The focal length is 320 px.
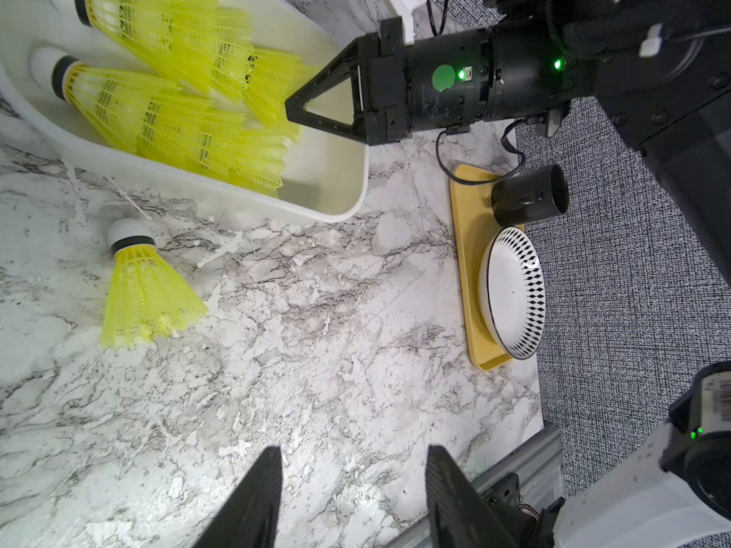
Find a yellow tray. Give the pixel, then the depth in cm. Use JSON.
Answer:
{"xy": [463, 227], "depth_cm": 51.5}

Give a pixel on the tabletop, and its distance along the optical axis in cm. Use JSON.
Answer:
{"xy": [327, 359], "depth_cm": 32.7}

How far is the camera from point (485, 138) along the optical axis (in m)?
0.61

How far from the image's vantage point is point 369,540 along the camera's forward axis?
337mm

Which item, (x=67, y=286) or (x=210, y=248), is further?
(x=210, y=248)

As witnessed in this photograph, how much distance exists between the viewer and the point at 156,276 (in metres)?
0.20

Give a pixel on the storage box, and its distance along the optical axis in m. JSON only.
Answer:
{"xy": [324, 179], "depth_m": 0.336}

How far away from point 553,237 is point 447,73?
1.986 ft

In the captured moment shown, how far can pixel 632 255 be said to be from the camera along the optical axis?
613mm

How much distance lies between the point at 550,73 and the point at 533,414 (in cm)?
58.5

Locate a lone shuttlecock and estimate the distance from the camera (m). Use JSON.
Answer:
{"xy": [144, 290], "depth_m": 0.199}

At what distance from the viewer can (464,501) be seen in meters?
0.07

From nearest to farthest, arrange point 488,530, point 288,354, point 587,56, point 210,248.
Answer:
point 488,530 → point 587,56 → point 210,248 → point 288,354

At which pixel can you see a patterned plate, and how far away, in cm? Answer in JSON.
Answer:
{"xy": [510, 290], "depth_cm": 57.6}

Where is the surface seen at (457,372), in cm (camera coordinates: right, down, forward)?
(13.2, 13.5, 47.2)

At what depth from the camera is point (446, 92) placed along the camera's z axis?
0.723 ft

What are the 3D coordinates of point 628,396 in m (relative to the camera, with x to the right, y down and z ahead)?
(0.483, 0.212, 0.613)

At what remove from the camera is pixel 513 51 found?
20.7cm

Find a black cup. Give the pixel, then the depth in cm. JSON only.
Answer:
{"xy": [525, 199], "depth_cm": 54.0}

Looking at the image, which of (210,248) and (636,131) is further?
(210,248)

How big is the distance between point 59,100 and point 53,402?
18.7 centimetres

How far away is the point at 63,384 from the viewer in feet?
0.63

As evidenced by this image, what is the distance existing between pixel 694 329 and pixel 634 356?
9.2 centimetres
